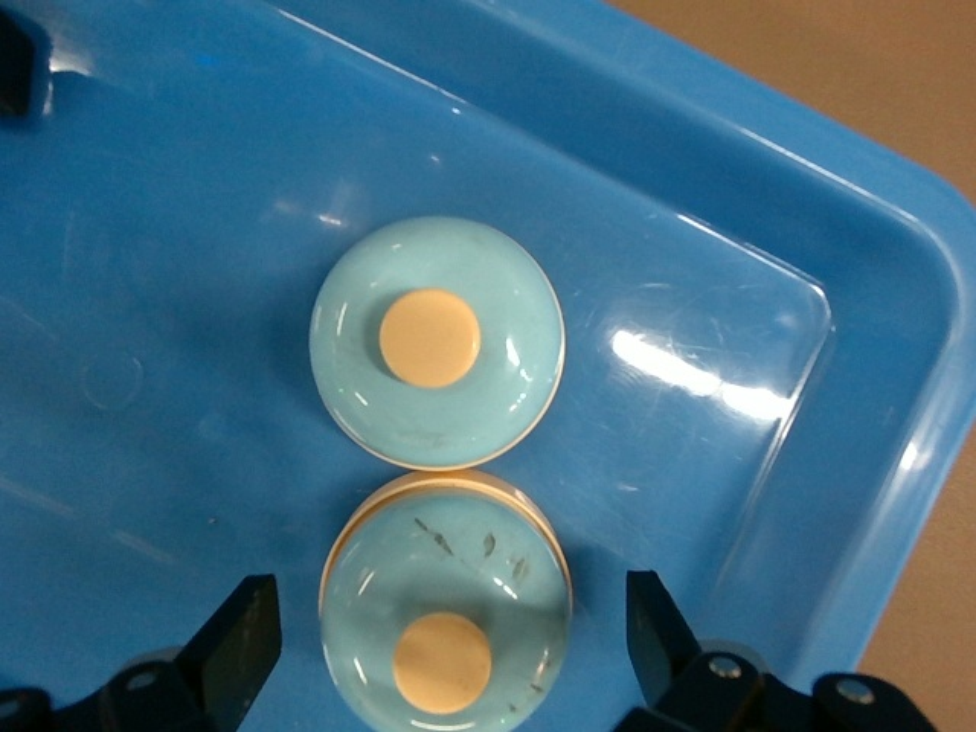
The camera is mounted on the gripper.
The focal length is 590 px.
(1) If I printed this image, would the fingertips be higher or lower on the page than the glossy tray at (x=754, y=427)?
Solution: Lower
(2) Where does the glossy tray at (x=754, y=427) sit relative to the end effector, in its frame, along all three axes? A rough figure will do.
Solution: Right: 83 millimeters, up: 43 millimeters and forward: 2 millimeters
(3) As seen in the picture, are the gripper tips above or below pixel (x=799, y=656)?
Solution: Above
